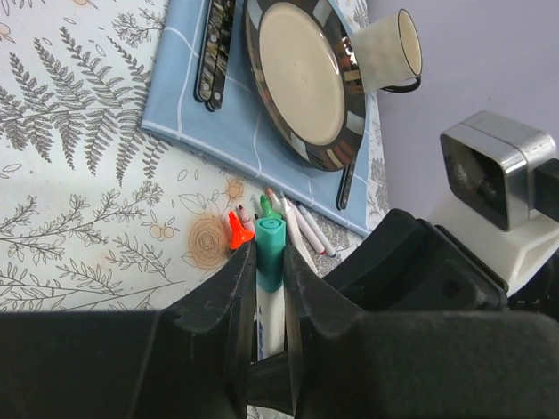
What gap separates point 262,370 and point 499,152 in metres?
0.133

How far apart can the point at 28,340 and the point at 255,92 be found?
1.071 feet

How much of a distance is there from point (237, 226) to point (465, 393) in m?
0.263

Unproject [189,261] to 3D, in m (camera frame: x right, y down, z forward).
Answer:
(-0.068, 0.039, 0.262)

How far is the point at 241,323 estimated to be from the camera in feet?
0.262

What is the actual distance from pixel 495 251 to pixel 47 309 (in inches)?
9.00

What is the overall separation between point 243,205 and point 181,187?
0.066 m

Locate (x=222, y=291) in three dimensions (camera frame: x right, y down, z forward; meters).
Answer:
(-0.015, 0.022, 0.092)

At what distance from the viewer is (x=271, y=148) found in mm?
341

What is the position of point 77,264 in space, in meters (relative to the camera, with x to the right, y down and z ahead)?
(-0.119, 0.033, 0.202)

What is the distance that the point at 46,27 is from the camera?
205 mm

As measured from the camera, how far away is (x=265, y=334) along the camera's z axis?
160 millimetres

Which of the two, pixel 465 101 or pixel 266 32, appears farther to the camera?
pixel 465 101

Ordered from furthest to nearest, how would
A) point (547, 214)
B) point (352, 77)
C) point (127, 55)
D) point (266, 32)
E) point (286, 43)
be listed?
point (352, 77), point (286, 43), point (266, 32), point (127, 55), point (547, 214)

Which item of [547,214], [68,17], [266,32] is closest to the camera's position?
[547,214]

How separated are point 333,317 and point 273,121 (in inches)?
10.29

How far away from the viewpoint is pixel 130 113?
0.786 ft

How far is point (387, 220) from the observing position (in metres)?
0.183

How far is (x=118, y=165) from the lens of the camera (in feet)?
0.751

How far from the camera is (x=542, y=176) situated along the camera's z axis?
0.130m

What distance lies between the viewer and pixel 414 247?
0.174 metres

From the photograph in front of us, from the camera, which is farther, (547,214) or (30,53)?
(30,53)

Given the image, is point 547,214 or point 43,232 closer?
point 547,214
